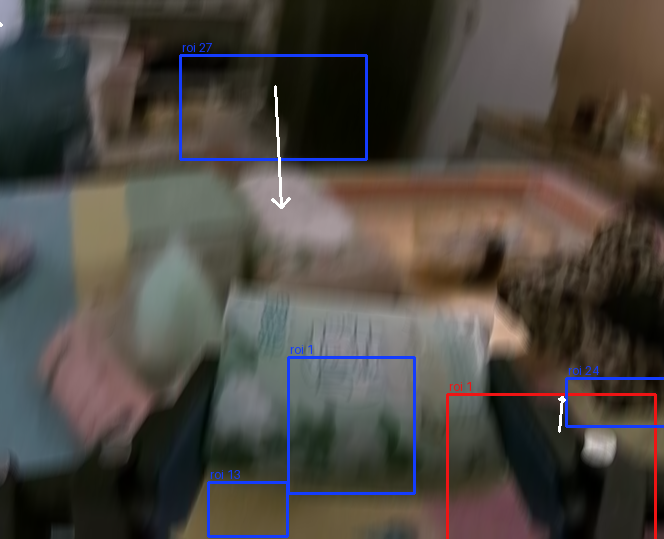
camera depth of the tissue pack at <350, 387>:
10 centimeters
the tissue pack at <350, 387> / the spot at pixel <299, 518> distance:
11 centimeters
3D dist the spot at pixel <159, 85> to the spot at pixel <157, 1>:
38 centimeters
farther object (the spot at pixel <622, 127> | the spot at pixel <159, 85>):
The spot at pixel <159, 85>
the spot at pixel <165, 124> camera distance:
123 centimeters
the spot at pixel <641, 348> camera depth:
14 centimeters
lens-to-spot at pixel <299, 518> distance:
17 centimeters
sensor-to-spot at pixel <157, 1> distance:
155 centimeters
